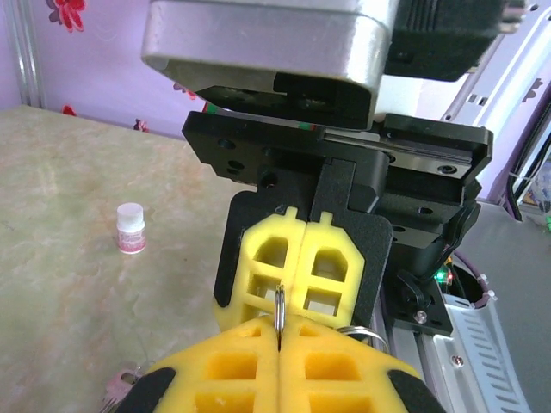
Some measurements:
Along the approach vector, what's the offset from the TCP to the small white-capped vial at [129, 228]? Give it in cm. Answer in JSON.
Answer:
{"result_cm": 22.7}
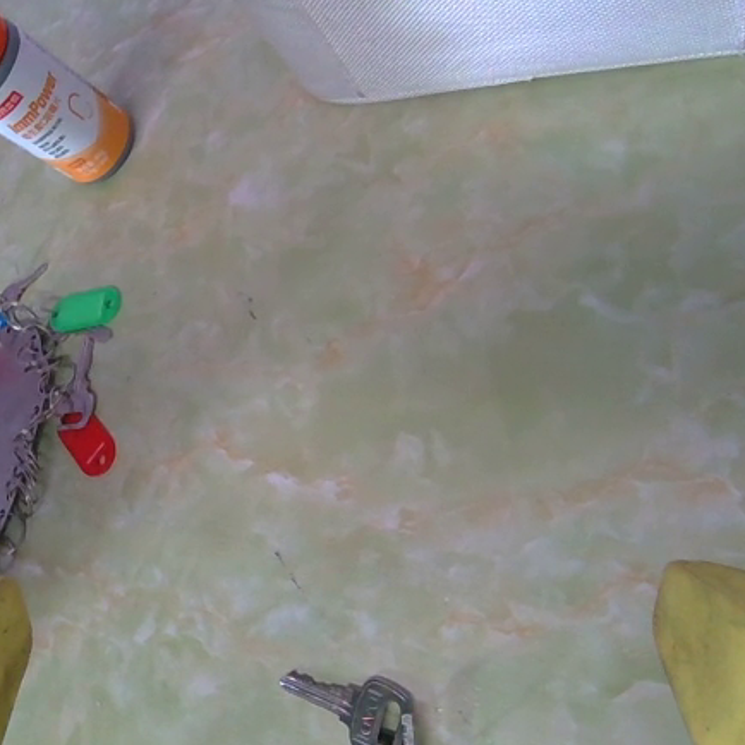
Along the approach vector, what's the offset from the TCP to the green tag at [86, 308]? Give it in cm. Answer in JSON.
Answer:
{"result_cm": 27.4}
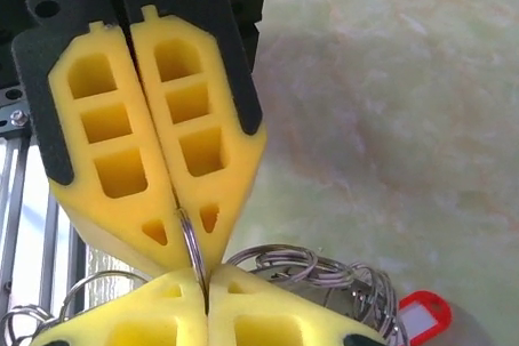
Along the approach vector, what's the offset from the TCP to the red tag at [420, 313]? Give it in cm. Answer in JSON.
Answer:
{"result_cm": 9.7}
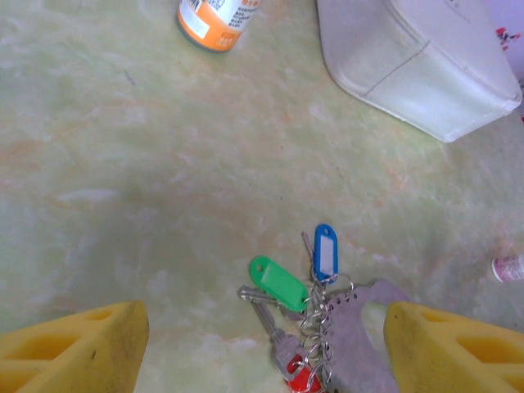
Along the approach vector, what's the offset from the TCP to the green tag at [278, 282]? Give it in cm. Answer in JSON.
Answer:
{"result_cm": 9.3}
